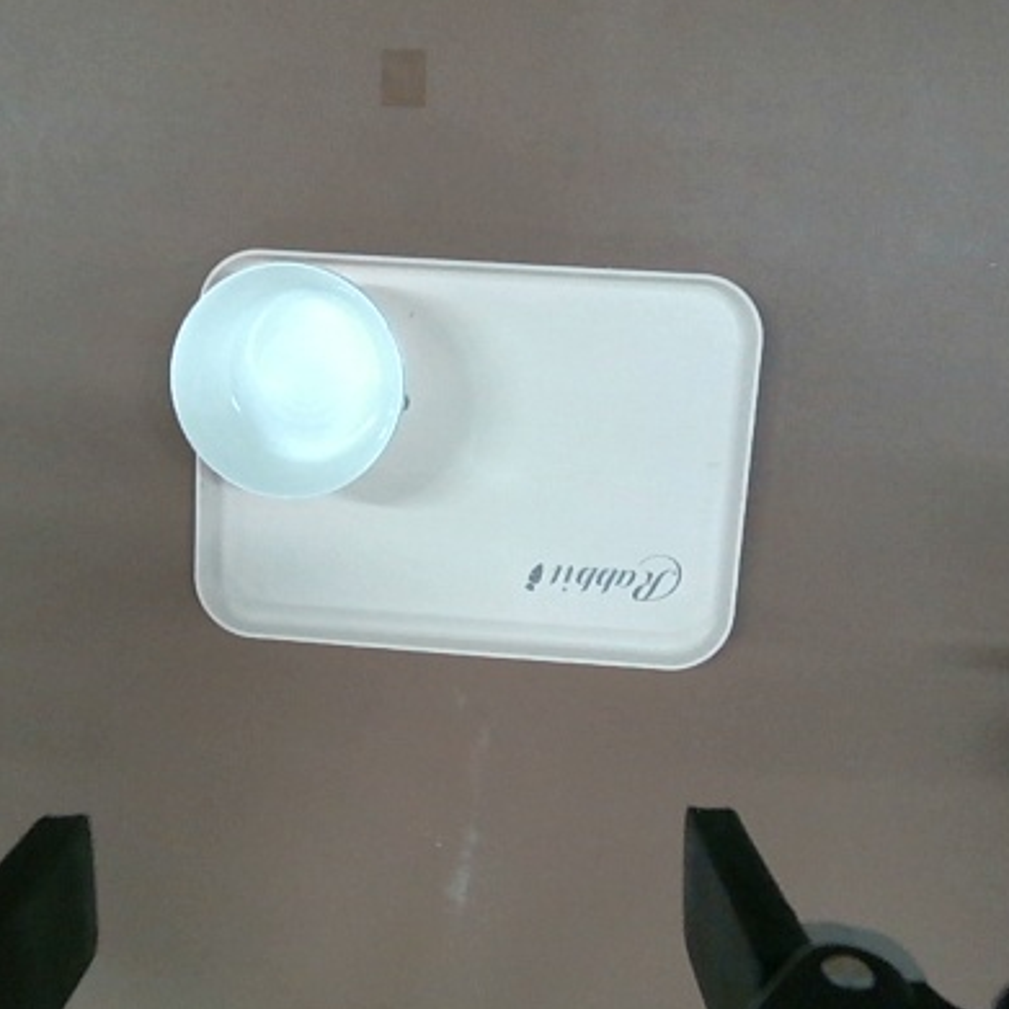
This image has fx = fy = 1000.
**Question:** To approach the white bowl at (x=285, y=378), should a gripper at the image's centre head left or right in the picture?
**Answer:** Left

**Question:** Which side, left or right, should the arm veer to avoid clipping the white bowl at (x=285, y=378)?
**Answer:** Right

